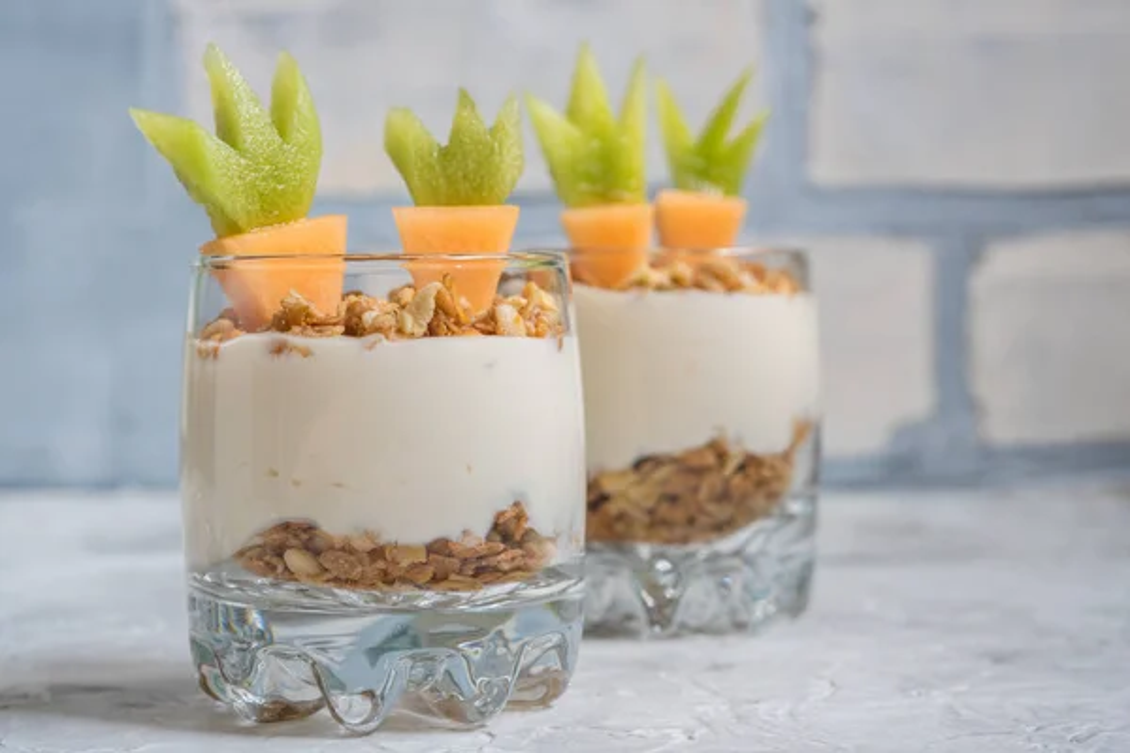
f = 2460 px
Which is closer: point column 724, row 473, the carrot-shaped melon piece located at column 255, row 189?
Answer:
That would be the carrot-shaped melon piece located at column 255, row 189.
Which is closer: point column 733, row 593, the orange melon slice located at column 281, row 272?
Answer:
That would be the orange melon slice located at column 281, row 272.
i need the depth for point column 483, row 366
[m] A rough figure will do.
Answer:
Point column 483, row 366 sits about 0.48 meters away.
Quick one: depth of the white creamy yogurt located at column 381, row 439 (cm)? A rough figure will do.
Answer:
Looks like 48 centimeters.
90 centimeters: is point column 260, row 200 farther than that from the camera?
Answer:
no
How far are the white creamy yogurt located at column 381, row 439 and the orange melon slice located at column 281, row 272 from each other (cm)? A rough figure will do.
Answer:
That's roughly 4 centimeters.
